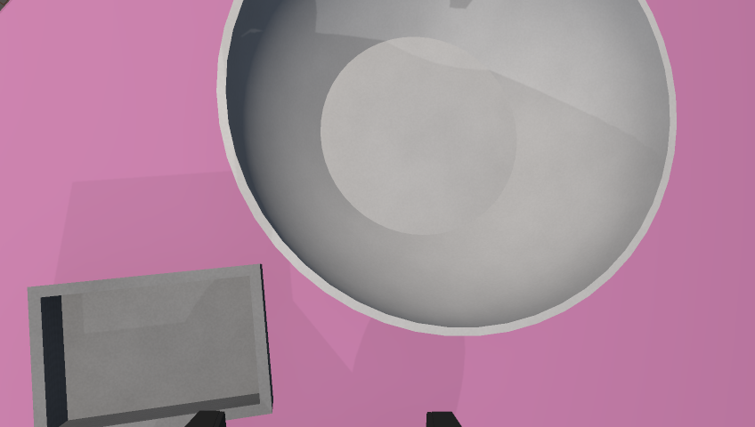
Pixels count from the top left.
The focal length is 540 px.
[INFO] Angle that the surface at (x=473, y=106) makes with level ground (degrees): 0
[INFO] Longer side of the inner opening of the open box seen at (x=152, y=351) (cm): 6.6
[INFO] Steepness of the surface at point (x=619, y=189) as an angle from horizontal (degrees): 69
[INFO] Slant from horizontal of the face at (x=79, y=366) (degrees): 0
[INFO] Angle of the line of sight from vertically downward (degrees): 11
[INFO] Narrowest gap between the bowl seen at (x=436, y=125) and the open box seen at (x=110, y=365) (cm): 1.7
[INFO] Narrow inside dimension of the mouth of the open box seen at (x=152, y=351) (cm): 4.3
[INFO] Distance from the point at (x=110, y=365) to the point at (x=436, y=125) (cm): 15.0
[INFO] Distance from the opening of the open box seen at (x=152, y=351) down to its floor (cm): 1.7
